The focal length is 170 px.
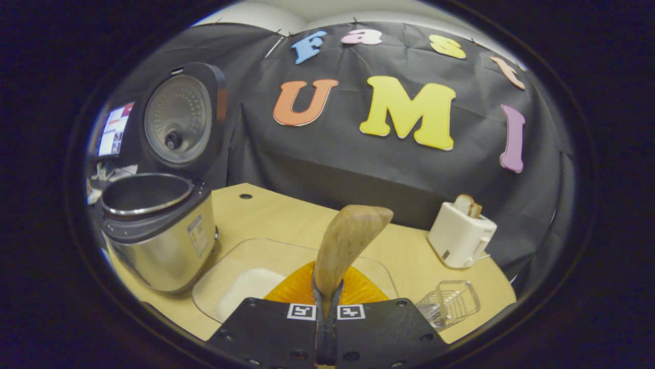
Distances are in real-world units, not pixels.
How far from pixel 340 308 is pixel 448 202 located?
2.063 ft

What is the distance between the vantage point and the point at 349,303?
0.080 meters

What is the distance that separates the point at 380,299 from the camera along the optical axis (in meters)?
0.081

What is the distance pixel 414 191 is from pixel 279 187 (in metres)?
0.636

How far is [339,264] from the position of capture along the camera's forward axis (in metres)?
0.091

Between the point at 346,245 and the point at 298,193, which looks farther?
the point at 298,193

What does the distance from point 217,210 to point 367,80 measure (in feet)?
2.739

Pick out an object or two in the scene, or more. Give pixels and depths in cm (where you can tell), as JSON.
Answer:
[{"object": "rice cooker", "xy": [158, 230]}, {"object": "orange holder", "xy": [357, 292], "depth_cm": 9.0}]

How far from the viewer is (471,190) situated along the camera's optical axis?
0.456 metres

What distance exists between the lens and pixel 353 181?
662 millimetres

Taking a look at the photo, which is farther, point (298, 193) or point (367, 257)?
point (298, 193)

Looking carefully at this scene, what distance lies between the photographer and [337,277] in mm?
93

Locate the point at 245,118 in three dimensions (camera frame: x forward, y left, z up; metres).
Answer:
(0.848, 0.501, 0.570)

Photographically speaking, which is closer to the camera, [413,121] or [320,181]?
[413,121]

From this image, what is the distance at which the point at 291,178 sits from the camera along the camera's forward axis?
31.28 inches

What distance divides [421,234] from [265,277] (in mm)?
536

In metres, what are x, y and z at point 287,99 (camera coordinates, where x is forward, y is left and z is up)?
(0.735, 0.203, 0.597)

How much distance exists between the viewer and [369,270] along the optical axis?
318 millimetres
